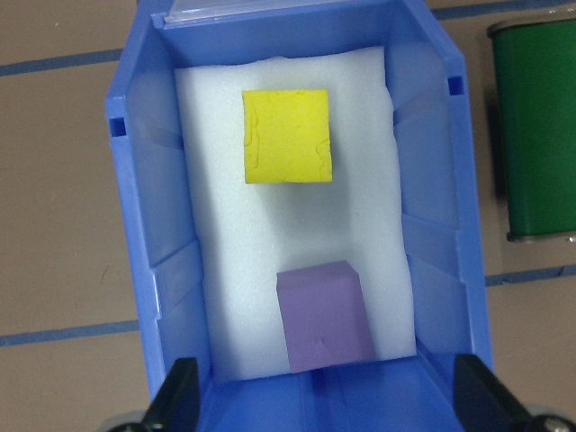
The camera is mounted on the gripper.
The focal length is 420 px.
The blue bin is at a depth of 0.31 m.
To fit around the yellow block at x=286, y=139, the fingers should spread 0.06 m.
The segment joining the yellow block at x=286, y=139 and the blue bin at x=399, y=395 has a length of 0.20 m.
The purple block at x=327, y=330 is at a depth of 0.29 m.
The distance from the camera to the yellow block at x=286, y=139 comes out to 0.28 m.
